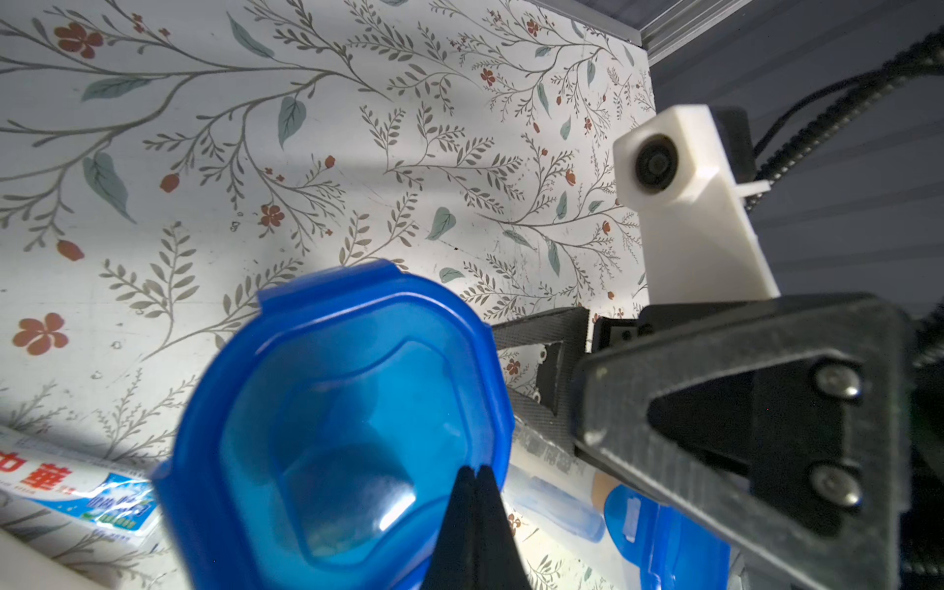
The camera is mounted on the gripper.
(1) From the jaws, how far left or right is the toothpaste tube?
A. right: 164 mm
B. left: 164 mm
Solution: B.
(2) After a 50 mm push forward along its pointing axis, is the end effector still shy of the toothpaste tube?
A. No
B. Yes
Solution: A.
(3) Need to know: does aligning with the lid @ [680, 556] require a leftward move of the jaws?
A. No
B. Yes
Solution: A.
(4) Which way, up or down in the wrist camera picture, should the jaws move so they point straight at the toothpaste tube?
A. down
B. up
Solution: A.
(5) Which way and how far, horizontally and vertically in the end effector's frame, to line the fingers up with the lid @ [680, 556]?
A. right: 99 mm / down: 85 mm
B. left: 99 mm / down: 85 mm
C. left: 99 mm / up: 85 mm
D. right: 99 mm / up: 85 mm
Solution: A.
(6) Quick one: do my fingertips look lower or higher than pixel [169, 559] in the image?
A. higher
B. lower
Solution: A.
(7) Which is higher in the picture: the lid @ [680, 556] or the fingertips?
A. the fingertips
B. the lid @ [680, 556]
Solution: A.
